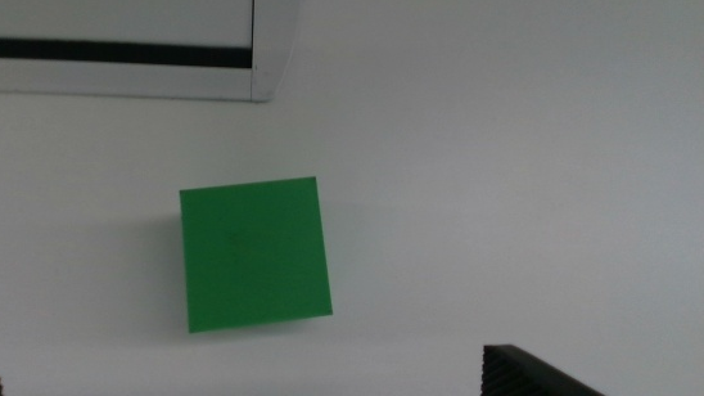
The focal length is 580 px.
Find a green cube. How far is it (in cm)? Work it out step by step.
Location: (251, 223)
Edge pixels: (246, 183), (261, 323)
Span in the image = √((261 - 246)² + (323 - 183)²) = 141 px
Actual span ≈ 5.0 cm
Depth = focal length × actual span / span in the image = 580 × 5.0 / 141 = 20.6 cm
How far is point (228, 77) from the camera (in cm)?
26.9
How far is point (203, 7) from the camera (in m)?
0.275
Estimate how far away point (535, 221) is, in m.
0.257
